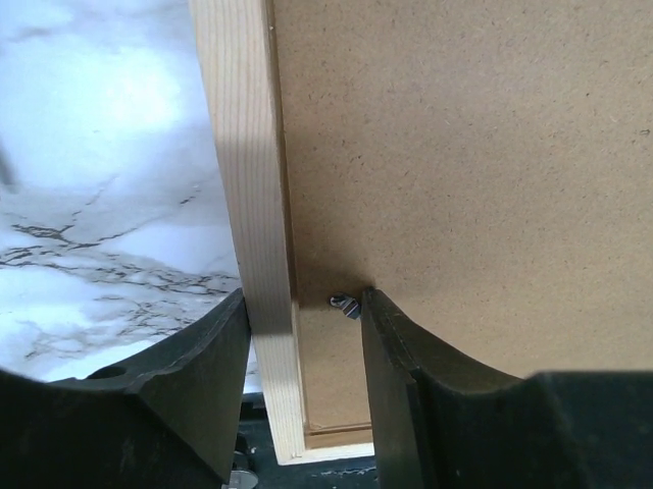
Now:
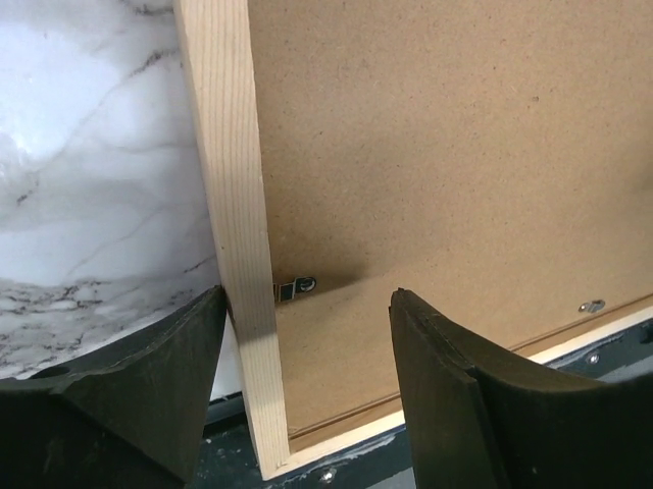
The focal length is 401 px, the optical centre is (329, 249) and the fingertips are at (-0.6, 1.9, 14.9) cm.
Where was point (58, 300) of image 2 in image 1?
[193, 284]
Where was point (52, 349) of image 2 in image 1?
[180, 322]
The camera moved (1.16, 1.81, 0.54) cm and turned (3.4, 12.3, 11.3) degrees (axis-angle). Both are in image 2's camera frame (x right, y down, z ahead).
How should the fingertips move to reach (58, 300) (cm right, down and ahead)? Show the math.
Same point in image 1: (193, 284)
Lens distortion: small
Without the rotation = (193, 284) rotated by (-3.4, -12.3, -11.3) degrees = (100, 351)
Shift in y = 351 − 300 = 51 px
Pixels from centre = 351 − 249 = 102 px
Depth = (focal length × move down − pixels from centre × move ahead) ÷ shift = (401 × 1.81 − 102 × 0.54) ÷ 51 = (725.81 − 55.08) ÷ 51 = 670.73 ÷ 51 = 13.2 cm
Right of the camera = (x − centre x) × depth ÷ focal length = (58 − 329) × 13.2 ÷ 401 = -8.9 cm
Down from the camera = (y − centre y) × depth ÷ focal length = (300 − 249) × 13.2 ÷ 401 = 1.7 cm
Offset = (right, down, depth) − fingertips = (-8.9, 1.7, 13.2) − (-0.6, 1.9, 14.9) = (-8.3, -0.2, -1.7) cm
Between the fingers? no
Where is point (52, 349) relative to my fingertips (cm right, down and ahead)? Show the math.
Same point in image 1: (180, 322)
Lens distortion: small
Without the rotation = (180, 322) rotated by (-3.4, -12.3, -11.3) degrees = (92, 397)
Shift in y = 397 − 349 = 48 px
Pixels from centre = 397 − 249 = 148 px
Depth = (focal length × move down − pixels from centre × move ahead) ÷ shift = (401 × 1.81 − 148 × 0.54) ÷ 48 = (725.81 − 79.92) ÷ 48 = 645.89 ÷ 48 = 13.5 cm
Right of the camera ≈ -9.5 cm
Down from the camera ≈ 3.4 cm
Offset = (right, down, depth) − fingertips = (-9.5, 3.4, 13.5) − (-0.6, 1.9, 14.9) = (-8.9, 1.5, -1.4) cm
Between the fingers? no
